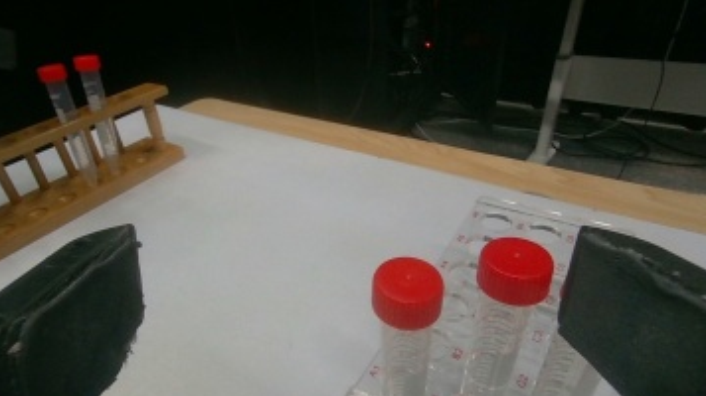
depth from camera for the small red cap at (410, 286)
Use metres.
0.124

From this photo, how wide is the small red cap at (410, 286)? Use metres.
0.019

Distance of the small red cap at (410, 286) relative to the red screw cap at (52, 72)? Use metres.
0.383

